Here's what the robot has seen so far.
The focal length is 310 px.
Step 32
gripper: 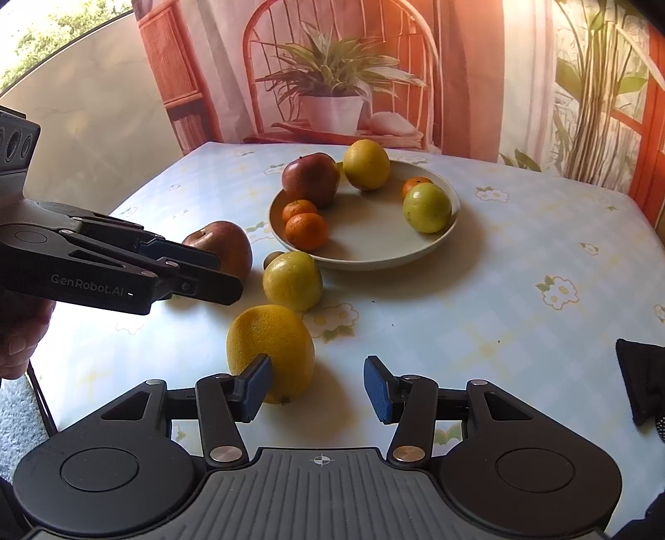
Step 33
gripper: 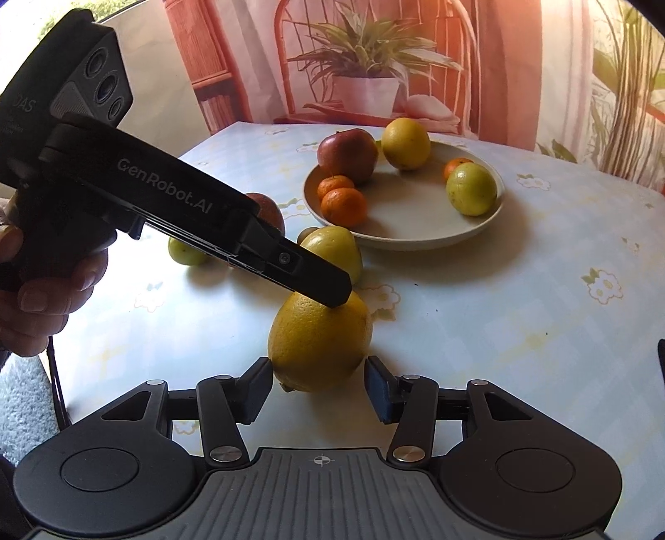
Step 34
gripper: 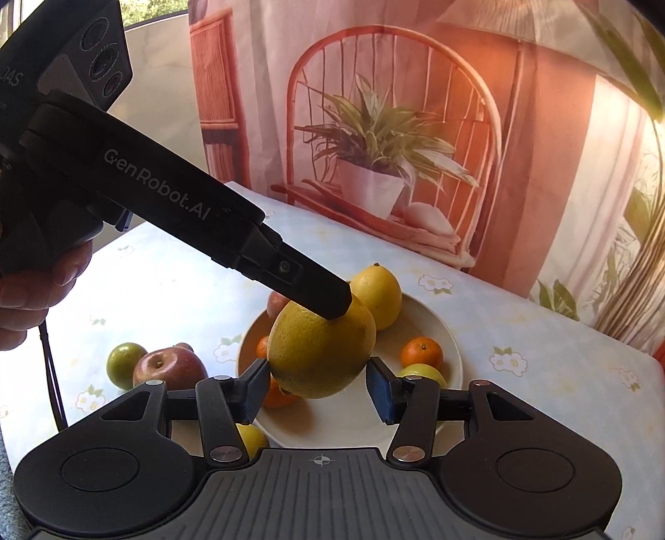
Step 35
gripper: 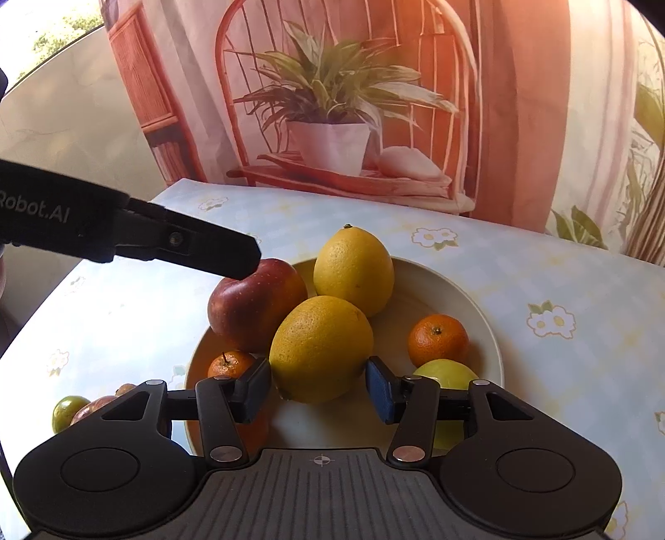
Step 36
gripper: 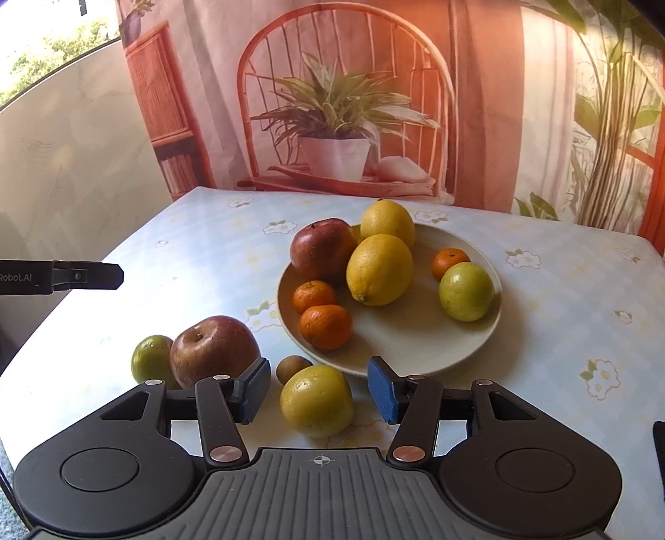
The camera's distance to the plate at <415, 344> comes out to 23.2 cm.
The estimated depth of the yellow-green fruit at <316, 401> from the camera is 17.2 cm.
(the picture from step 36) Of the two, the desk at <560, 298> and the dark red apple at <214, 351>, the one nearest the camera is the dark red apple.
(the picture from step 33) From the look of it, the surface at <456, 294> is 20.8 cm from the camera.
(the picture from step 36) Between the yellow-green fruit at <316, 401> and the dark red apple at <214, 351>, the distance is 7.3 cm.
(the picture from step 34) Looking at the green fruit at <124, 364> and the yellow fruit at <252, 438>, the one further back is the green fruit.
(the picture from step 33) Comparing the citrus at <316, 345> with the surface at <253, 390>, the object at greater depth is the citrus at <316, 345>.
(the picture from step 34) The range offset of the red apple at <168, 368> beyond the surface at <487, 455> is 16.3 cm.
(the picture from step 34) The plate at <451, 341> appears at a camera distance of 26.5 cm.
